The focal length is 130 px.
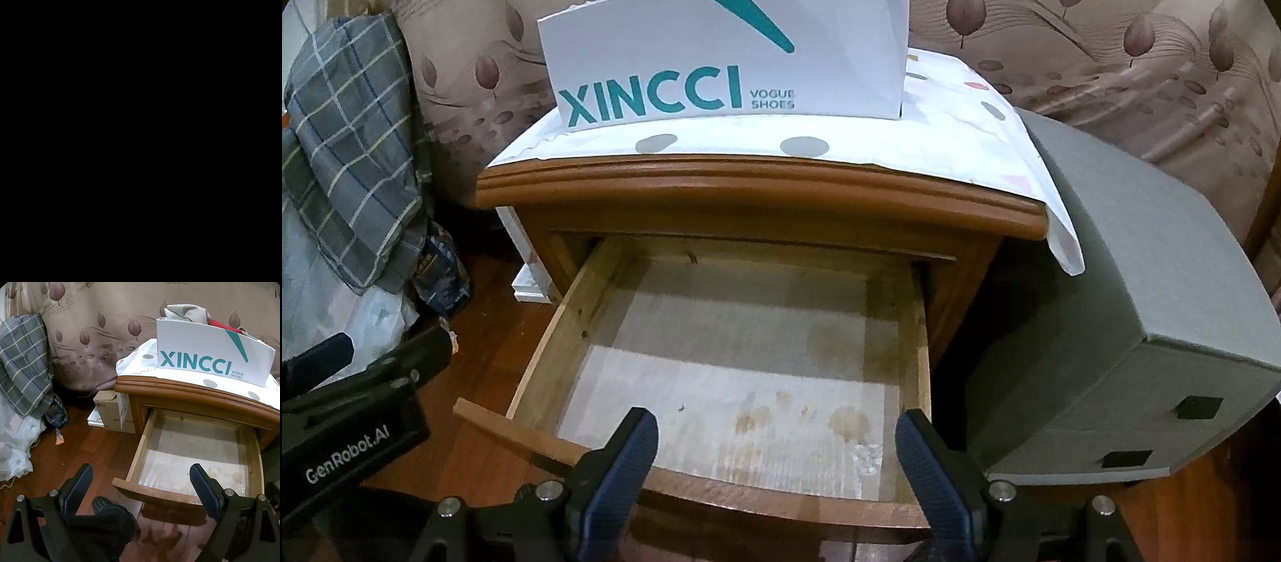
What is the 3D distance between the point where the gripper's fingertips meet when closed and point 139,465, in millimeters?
219

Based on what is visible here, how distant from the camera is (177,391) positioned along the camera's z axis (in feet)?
0.782

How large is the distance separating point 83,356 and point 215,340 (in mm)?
681

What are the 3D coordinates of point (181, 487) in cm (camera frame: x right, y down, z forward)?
(11.2, 17.5, 31.5)

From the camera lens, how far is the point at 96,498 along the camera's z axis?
50.3 cm

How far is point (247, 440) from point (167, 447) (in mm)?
297

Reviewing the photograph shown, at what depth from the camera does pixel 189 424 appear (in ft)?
1.472

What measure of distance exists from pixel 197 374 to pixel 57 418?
922mm

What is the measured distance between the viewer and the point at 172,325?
207 millimetres

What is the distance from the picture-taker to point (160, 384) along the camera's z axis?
24.7 cm

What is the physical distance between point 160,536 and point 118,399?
555mm

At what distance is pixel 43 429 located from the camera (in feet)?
2.679

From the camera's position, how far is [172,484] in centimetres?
32.5

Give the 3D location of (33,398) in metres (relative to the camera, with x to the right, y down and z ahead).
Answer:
(-0.640, -0.152, 0.599)

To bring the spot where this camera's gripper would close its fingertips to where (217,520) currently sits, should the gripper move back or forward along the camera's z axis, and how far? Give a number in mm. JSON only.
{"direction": "back", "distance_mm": 78}

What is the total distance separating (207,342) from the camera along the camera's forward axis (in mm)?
209

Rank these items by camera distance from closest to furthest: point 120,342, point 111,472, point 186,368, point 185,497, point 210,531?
point 185,497 < point 186,368 < point 210,531 < point 120,342 < point 111,472

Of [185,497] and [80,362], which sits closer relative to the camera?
[185,497]

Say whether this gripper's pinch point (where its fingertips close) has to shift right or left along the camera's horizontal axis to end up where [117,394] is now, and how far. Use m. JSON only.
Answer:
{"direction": "left", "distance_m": 0.060}

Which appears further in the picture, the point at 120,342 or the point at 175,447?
the point at 120,342

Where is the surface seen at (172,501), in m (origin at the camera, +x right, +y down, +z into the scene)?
(0.056, 0.137, 0.195)

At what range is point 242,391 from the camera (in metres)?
0.213

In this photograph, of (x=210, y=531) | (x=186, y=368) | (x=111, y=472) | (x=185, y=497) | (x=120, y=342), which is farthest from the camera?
(x=111, y=472)

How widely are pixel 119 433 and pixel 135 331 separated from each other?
57.9cm

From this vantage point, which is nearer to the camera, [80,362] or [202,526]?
[202,526]

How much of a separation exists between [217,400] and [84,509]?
684 mm

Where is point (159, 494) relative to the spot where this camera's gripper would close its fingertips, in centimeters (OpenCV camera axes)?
(3.2, 8.2, 7.1)
